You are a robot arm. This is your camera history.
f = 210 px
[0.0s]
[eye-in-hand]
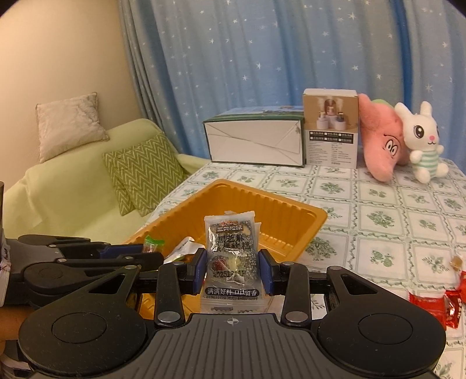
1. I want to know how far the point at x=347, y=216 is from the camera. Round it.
Approximately 0.34 m
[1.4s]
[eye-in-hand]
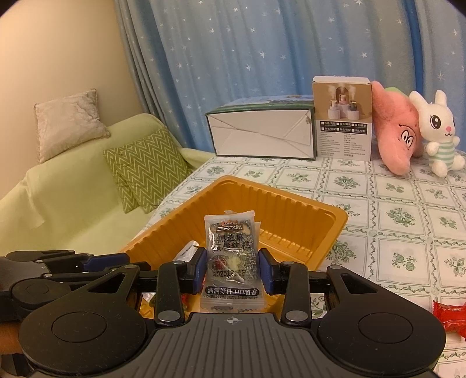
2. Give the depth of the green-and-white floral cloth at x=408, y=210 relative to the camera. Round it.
Approximately 0.28 m
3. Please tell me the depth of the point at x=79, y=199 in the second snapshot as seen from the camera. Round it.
Approximately 0.99 m
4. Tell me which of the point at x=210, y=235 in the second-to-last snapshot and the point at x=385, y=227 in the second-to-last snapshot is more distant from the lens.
The point at x=385, y=227 in the second-to-last snapshot
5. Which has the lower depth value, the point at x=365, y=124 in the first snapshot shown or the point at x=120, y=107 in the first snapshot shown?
The point at x=365, y=124 in the first snapshot shown
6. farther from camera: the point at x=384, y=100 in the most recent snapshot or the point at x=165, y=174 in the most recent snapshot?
The point at x=165, y=174 in the most recent snapshot
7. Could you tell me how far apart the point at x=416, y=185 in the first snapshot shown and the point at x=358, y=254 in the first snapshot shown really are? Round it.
Approximately 0.28 m
